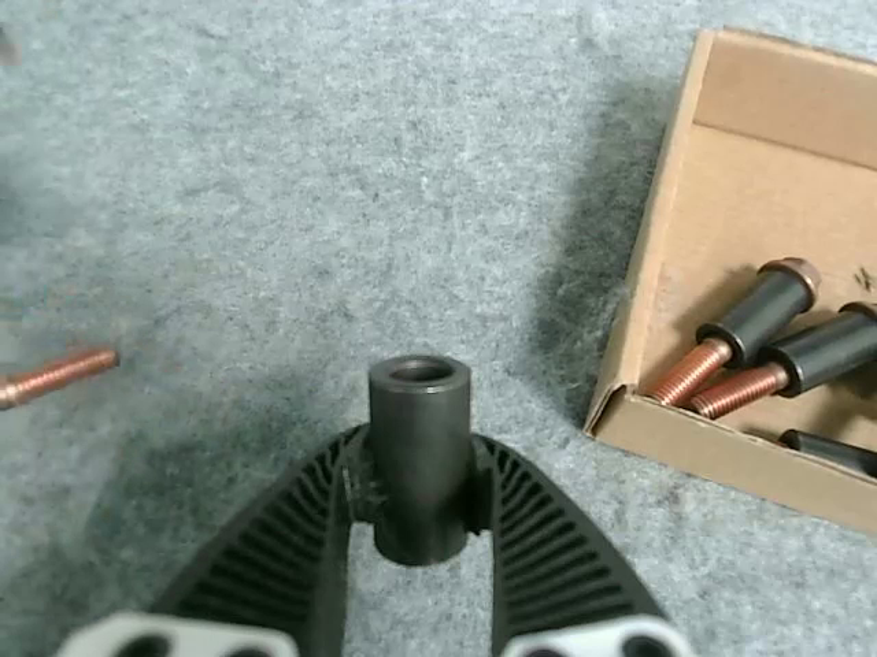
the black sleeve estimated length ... 4 cm
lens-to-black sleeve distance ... 11 cm
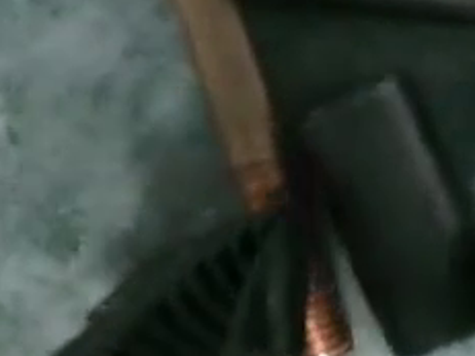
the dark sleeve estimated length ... 3 cm
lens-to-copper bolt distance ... 12 cm
